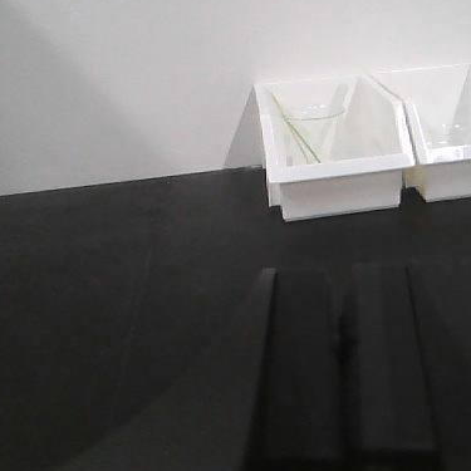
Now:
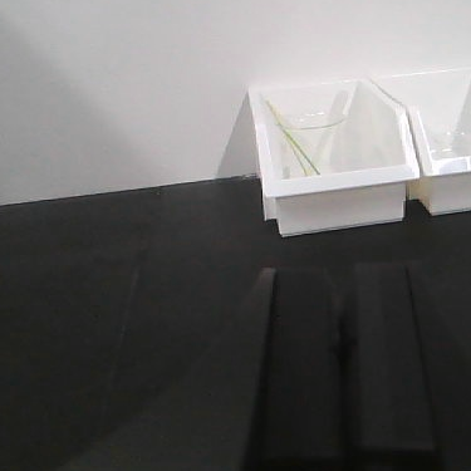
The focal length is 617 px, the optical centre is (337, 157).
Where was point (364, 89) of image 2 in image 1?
[364, 84]
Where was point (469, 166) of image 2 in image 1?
[462, 155]
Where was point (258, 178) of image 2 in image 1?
[263, 169]
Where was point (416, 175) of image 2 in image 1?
[412, 163]
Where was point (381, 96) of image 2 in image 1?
[379, 89]
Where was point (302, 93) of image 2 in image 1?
[304, 87]
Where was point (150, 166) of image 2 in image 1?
[159, 156]
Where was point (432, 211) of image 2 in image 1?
[427, 198]
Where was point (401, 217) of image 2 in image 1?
[397, 204]
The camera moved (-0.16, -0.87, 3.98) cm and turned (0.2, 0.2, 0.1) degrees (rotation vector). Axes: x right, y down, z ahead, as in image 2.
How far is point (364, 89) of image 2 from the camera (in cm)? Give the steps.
Same point in image 1: (364, 84)
Lens distortion: small
With the camera's turn undone = (364, 84) rotated by (-0.2, -0.2, -0.1) degrees = (362, 86)
Shift in y = 86 - 89 = -3 px, too small to triangulate
Depth by eye ≈ 77.7 cm
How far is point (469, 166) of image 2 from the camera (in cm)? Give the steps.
Same point in image 1: (462, 155)
Lens distortion: small
With the camera's turn undone = (462, 155) rotated by (-0.2, -0.2, -0.1) degrees = (460, 157)
Shift in x = 460 - 469 = -9 px, too small to triangulate
Depth by eye ≈ 61.8 cm
